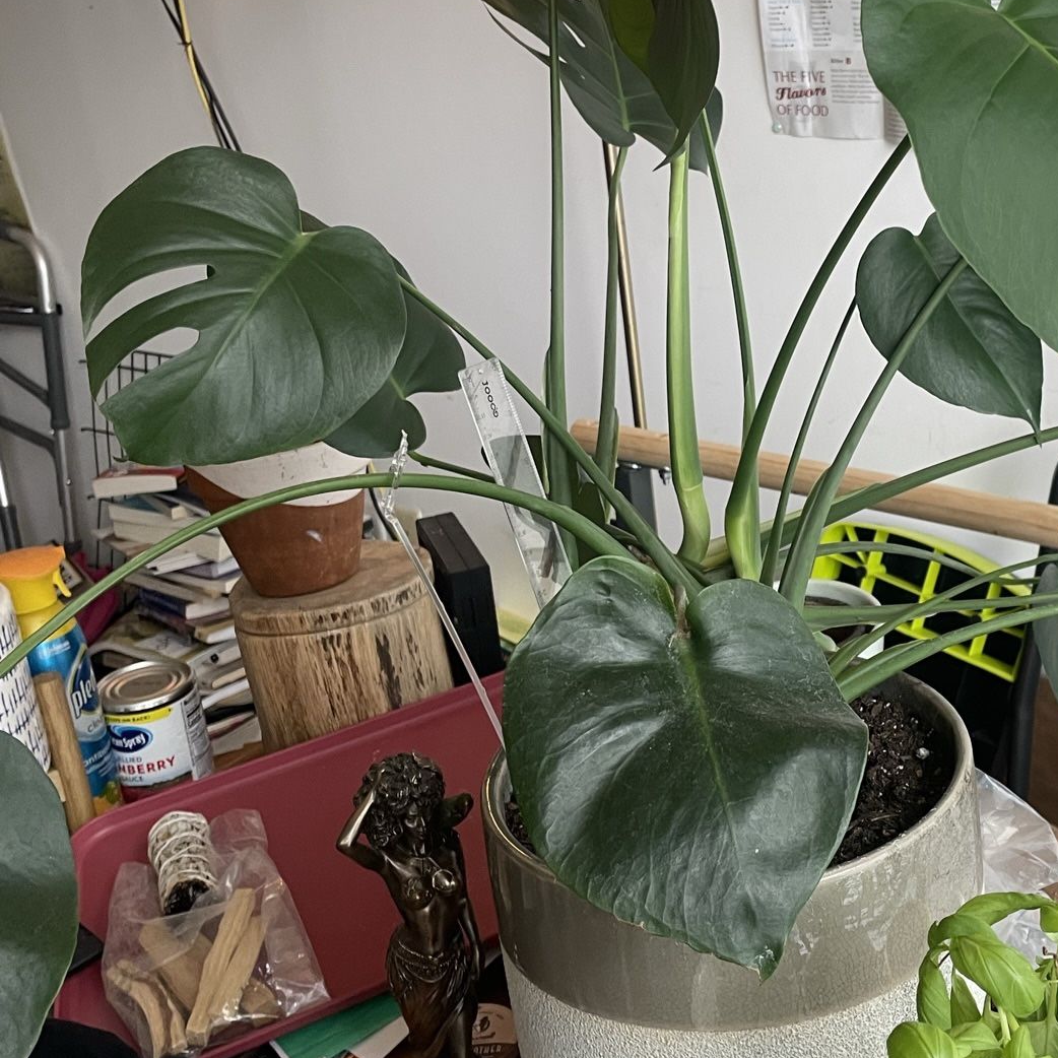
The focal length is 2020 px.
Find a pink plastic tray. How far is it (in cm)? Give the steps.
Pixel: (305, 845)
Endpoints: (55, 1007), (491, 753)
Apparent size = √((491 − 55)² + (1007 − 753)²) = 505 px
Physical size ≈ 34.9 cm
Depth = focal length × physical size / apparent size = 2020 × 34.9 / 505 = 139.6 cm
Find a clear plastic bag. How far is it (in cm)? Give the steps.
Pixel: (208, 948)
Endpoints: (130, 1028), (281, 878)
Apparent size = √((281 − 130)² + (1028 − 878)²) = 213 px
Physical size ≈ 13.3 cm
Depth = focal length × physical size / apparent size = 2020 × 13.3 / 213 = 126.1 cm
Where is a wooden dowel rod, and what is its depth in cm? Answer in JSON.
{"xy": [968, 508], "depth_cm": 168.1}
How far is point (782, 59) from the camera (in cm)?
242.0
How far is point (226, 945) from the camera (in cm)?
124.5
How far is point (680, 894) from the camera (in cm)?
77.3
